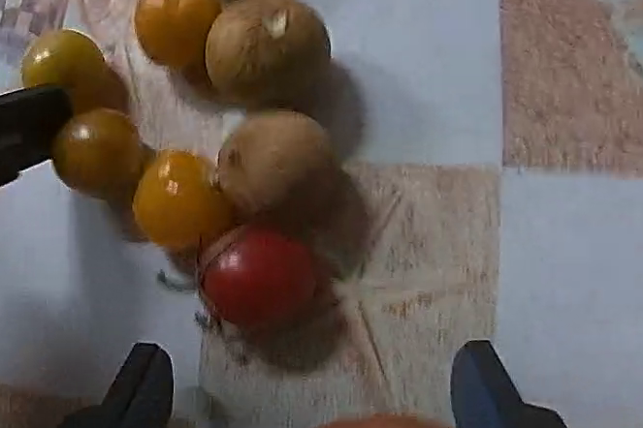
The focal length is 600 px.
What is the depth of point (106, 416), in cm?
8.7
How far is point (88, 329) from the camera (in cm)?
13.6
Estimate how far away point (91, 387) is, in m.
0.13
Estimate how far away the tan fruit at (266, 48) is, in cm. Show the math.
True span ≈ 2.6 cm
Opposite edges: (206, 55), (329, 41)
Span in pixels = √((329 - 206)² + (55 - 41)²) = 124 px
Distance from the camera = focal length · true span / span in pixels = 600 · 2.6 / 124 = 12.6 cm
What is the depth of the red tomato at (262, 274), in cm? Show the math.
True span ≈ 2.4 cm
Opposite edges: (202, 295), (313, 258)
Span in pixels = √((313 - 202)² + (295 - 258)²) = 117 px
Distance from the camera = focal length · true span / span in pixels = 600 · 2.4 / 117 = 12.3 cm
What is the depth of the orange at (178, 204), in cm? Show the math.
True span ≈ 2.2 cm
Opposite edges: (156, 156), (199, 247)
Span in pixels = √((199 - 156)² + (247 - 156)²) = 101 px
Distance from the camera = focal length · true span / span in pixels = 600 · 2.2 / 101 = 13.1 cm
